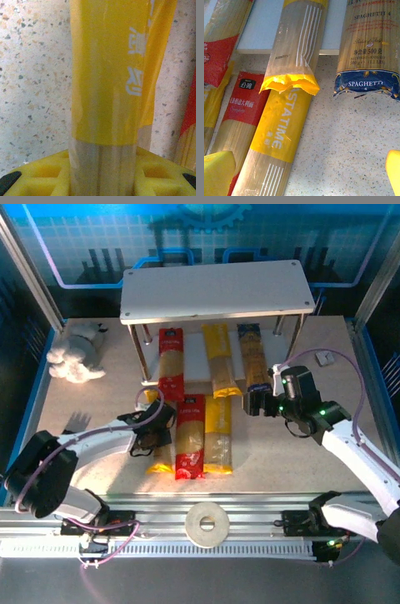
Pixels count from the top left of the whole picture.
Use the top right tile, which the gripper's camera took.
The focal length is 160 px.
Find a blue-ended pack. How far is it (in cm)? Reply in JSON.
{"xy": [368, 53], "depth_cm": 19.7}
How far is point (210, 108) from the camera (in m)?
0.333
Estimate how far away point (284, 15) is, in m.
0.264
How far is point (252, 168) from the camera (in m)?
0.263
